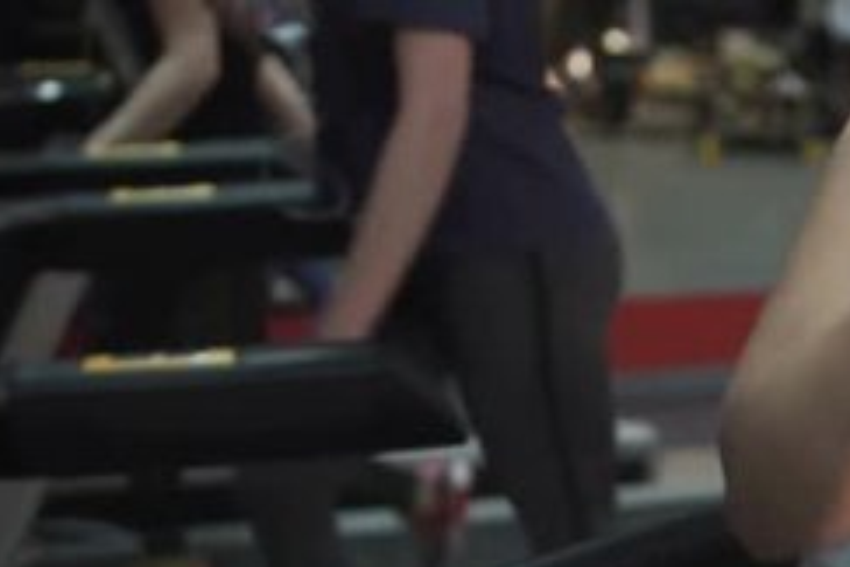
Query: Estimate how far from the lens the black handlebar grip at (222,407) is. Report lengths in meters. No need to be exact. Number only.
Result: 2.7
